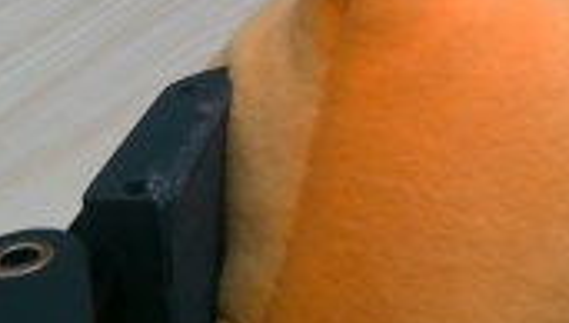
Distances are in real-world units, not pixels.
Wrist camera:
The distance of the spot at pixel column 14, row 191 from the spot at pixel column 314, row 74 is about 18.2 cm.
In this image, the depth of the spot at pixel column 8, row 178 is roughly 24.7 cm.
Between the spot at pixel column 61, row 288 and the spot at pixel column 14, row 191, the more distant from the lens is the spot at pixel column 14, row 191.
